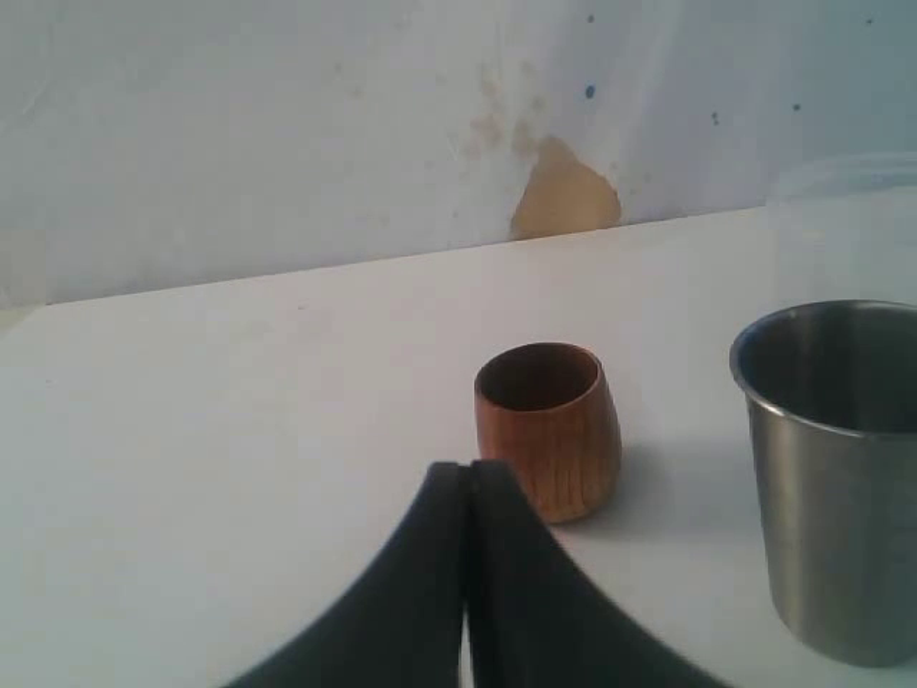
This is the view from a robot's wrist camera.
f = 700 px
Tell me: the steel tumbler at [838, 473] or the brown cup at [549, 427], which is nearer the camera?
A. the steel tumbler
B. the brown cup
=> A
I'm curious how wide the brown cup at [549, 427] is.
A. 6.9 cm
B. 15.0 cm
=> A
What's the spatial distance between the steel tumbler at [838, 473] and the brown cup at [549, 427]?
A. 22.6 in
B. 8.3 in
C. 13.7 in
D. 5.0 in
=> D
